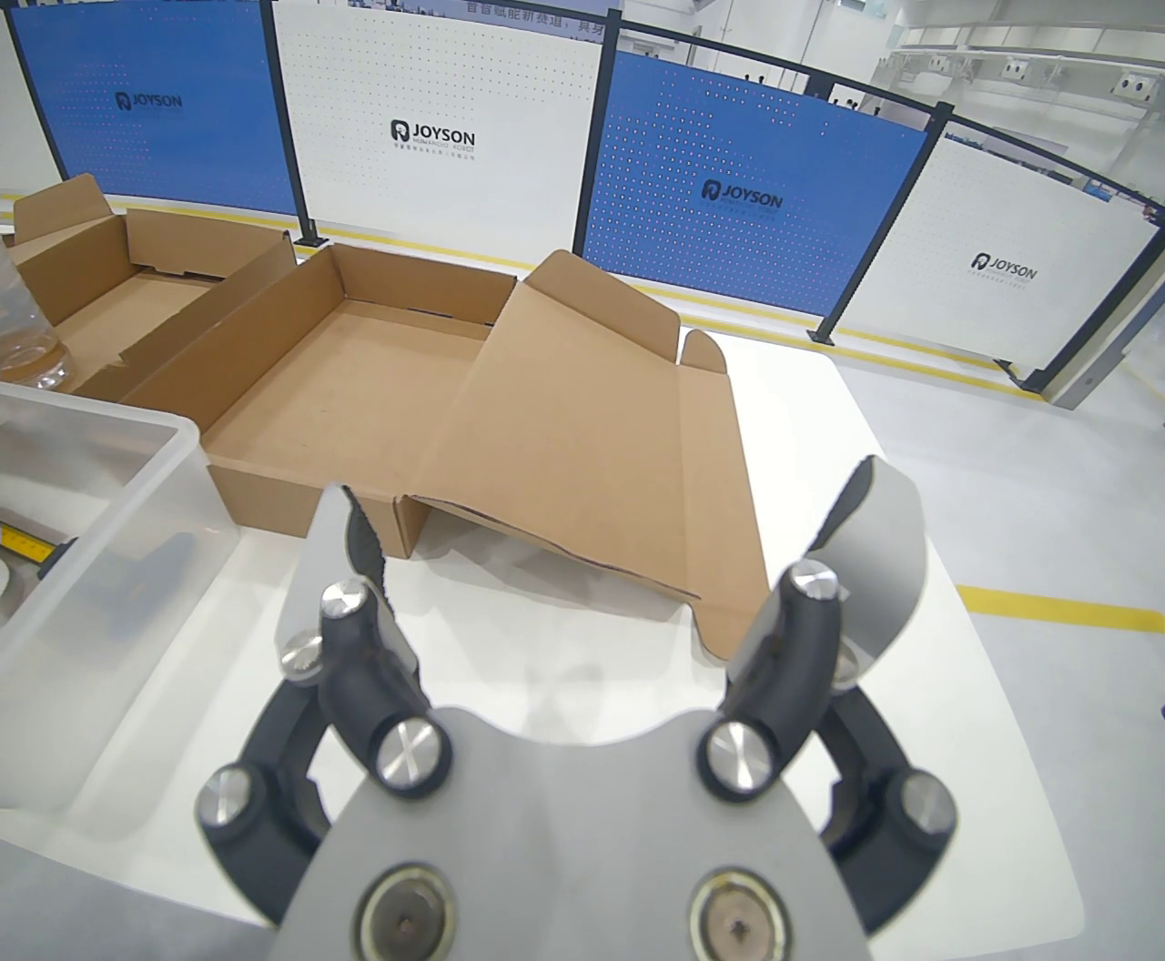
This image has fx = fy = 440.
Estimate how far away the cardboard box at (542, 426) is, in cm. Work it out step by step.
Actual size: about 48.1 cm
Endpoints: (207, 333), (747, 483)
Apparent size = sqrt((747 - 207)^2 + (483 - 333)^2) = 560 px
Depth = focal length * actual size / apparent size = 440 * 48.1 / 560 = 37.8 cm
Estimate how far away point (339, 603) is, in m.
0.080
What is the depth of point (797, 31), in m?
2.256
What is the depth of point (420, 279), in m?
0.487
